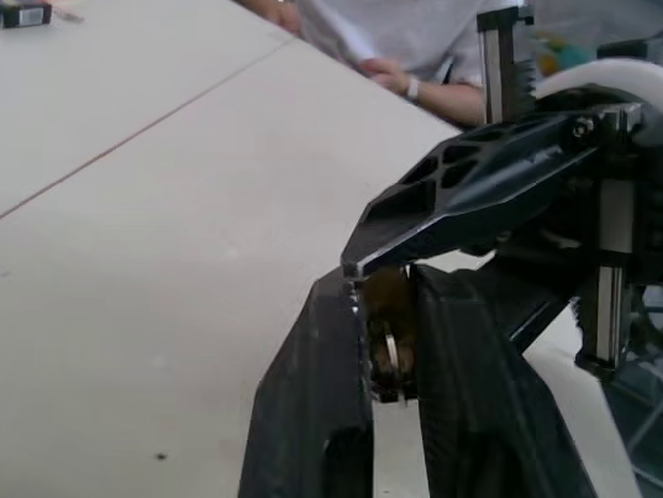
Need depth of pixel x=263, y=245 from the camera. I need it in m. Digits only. 0.299
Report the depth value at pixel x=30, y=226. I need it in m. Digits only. 0.231
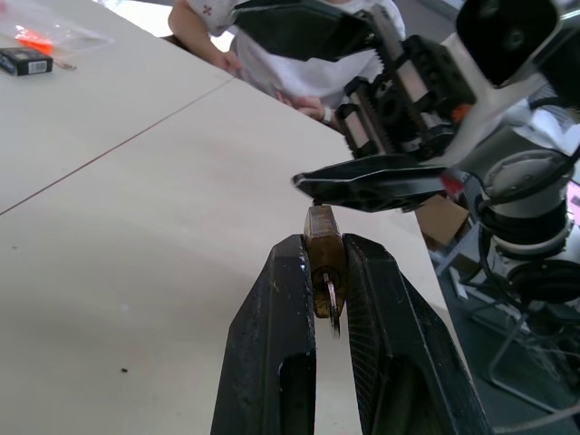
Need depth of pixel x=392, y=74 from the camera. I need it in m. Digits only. 0.161
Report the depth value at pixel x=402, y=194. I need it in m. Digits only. 0.130
